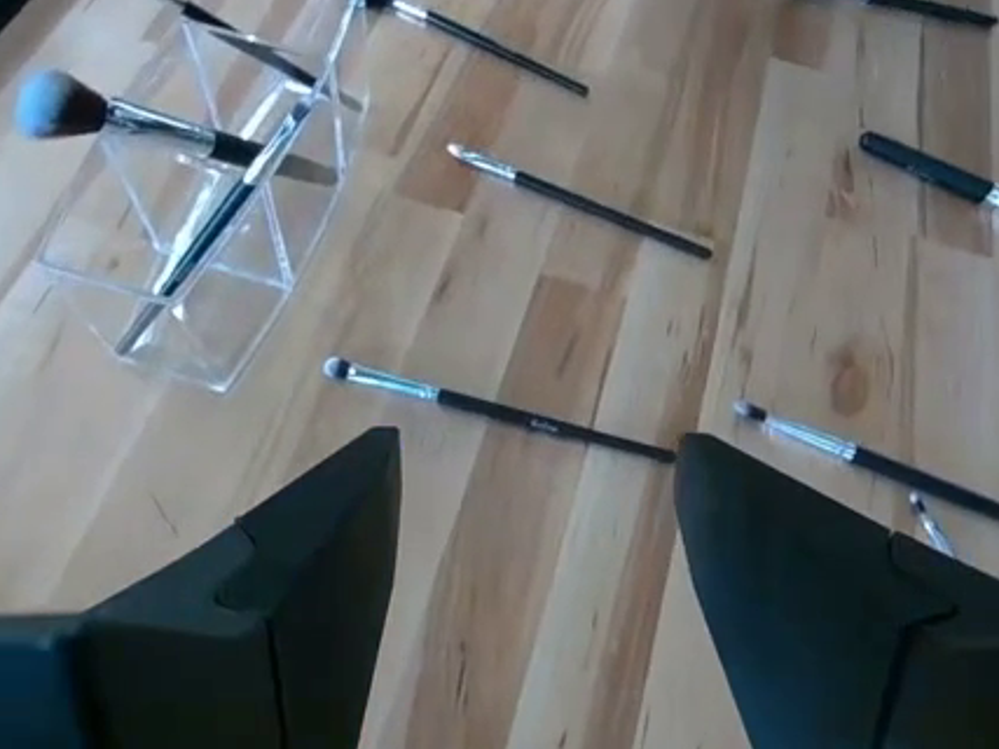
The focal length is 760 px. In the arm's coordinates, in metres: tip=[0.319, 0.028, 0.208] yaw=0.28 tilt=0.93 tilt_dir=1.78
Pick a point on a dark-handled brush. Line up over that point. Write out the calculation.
Dark-handled brush: pixel (342, 368)
Spot straight below the gripper: (466, 687)
Offset right in the image ≈ -0.057 m
Offset up in the image ≈ 0.126 m
Image right, in the arm's axes = (cos(yaw), sin(yaw)) = (cos(0.28), sin(0.28)) = (0.961, 0.276)
Image up, in the arm's axes = (-sin(yaw), cos(yaw)) = (-0.276, 0.961)
Move = offset right × image right + offset up × image up = -0.057 × (0.961, 0.276) + 0.126 × (-0.276, 0.961) = (-0.090, 0.105) m
Target = tip + move = (0.319, 0.028) + (-0.090, 0.105) = (0.229, 0.133) m
Distance to move = √((-0.090)² + 0.105²) = 0.138 m
Lined up already (within 0.02 m)? 0.138 ≥ 0.02, so no
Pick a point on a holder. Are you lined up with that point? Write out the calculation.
Holder: pixel (143, 246)
Spot straight below the gripper: (466, 687)
Offset right in the image ≈ -0.154 m
Offset up in the image ≈ 0.185 m
Image right, in the arm's axes = (cos(yaw), sin(yaw)) = (cos(0.28), sin(0.28)) = (0.961, 0.276)
Image up, in the arm's axes = (-sin(yaw), cos(yaw)) = (-0.276, 0.961)
Move = offset right × image right + offset up × image up = -0.154 × (0.961, 0.276) + 0.185 × (-0.276, 0.961) = (-0.199, 0.135) m
Target = tip + move = (0.319, 0.028) + (-0.199, 0.135) = (0.120, 0.163) m
Distance to move = √((-0.199)² + 0.135²) = 0.240 m
Lined up (within 0.02 m)? 0.240 ≥ 0.02, so no
